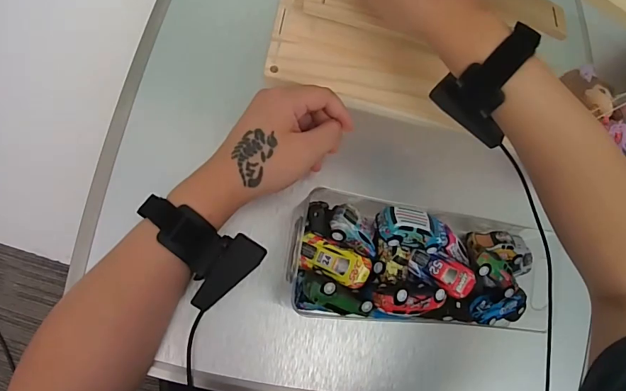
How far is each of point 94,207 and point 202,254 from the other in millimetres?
113

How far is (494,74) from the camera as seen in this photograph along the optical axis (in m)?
0.275

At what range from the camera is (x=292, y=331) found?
373mm

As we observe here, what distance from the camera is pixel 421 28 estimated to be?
11.71 inches

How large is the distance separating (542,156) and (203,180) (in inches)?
9.96

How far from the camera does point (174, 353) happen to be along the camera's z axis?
1.122ft

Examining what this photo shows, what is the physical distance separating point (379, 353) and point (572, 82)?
14.63 inches

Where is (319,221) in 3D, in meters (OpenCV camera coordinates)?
(0.006, 0.021, 0.364)

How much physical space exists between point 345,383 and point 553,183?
0.246m

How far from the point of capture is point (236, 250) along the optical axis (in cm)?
34.1

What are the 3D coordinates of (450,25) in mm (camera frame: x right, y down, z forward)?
(100, -118, 282)

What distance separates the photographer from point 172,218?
30.6 centimetres

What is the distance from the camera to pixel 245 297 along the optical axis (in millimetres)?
373

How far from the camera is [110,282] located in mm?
287

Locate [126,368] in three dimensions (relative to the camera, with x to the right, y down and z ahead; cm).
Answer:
(-13.6, 13.3, 28.8)

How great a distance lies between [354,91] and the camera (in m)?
0.417
